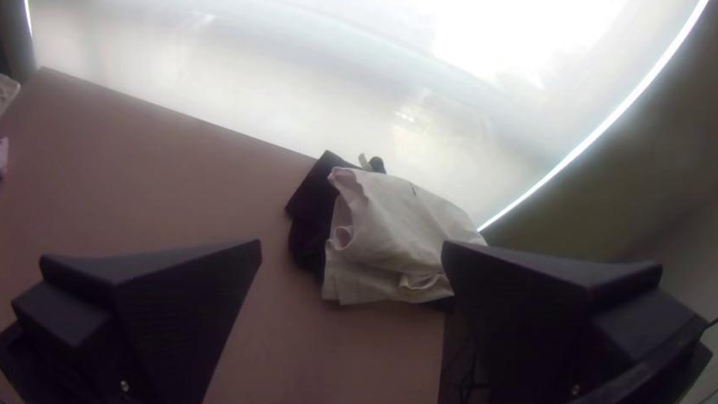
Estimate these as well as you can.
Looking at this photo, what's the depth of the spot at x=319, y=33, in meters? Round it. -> 0.48 m
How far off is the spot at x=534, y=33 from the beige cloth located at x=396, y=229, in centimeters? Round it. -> 43 cm
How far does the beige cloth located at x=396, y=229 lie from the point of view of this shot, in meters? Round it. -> 0.45 m
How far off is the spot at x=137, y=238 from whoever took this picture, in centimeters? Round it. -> 38 cm
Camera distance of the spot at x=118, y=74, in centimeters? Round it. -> 58 cm
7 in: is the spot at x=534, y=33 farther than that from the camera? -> Yes
